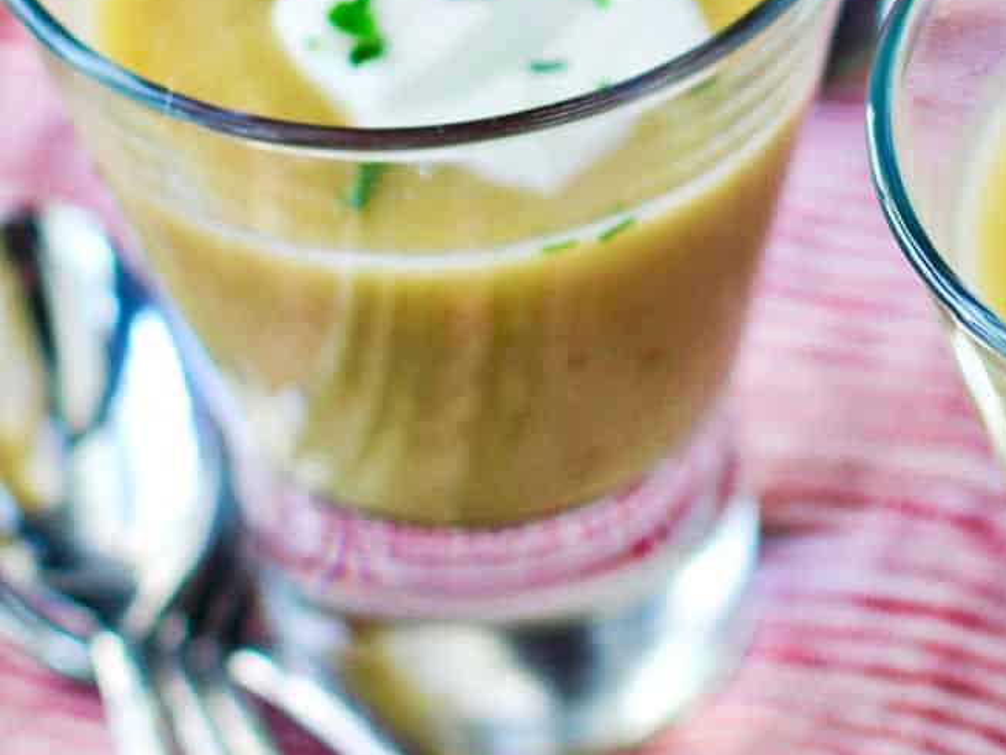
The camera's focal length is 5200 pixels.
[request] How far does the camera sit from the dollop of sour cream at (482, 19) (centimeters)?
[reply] Looks like 41.2 cm.
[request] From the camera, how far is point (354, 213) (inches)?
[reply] Its depth is about 15.7 in.
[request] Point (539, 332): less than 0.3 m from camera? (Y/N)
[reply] N
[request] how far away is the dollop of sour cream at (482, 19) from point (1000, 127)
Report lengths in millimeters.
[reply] 44 mm or so.
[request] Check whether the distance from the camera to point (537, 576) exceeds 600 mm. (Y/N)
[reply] N
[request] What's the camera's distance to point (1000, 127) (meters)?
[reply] The camera is 0.399 m from point (1000, 127).
